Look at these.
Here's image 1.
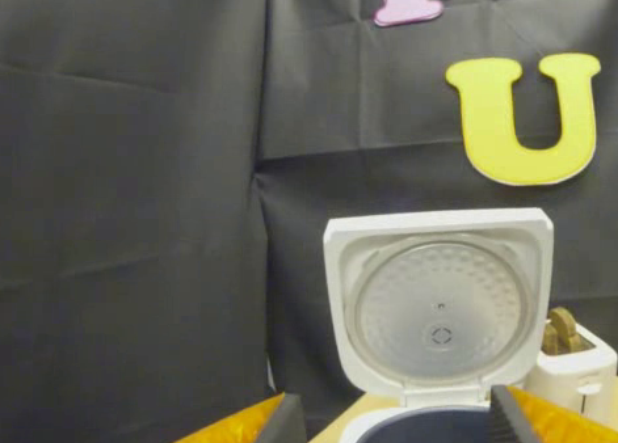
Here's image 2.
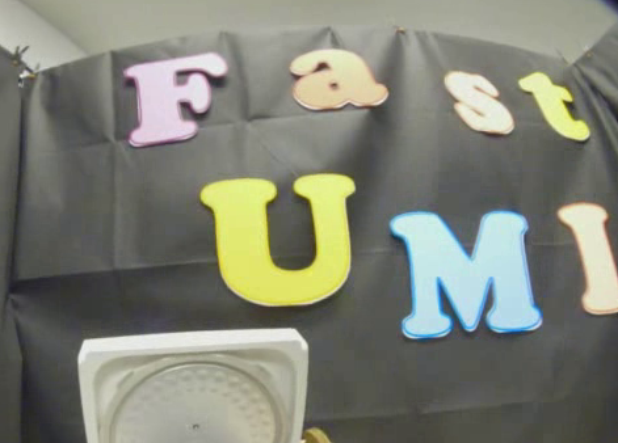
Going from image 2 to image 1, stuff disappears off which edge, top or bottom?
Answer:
top
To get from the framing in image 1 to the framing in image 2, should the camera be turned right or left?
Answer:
right
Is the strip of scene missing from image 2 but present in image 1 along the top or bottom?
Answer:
bottom
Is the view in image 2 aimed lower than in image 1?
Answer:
no
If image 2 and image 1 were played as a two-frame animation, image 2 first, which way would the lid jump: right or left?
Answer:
right
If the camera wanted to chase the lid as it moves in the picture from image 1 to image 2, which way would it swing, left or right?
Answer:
left
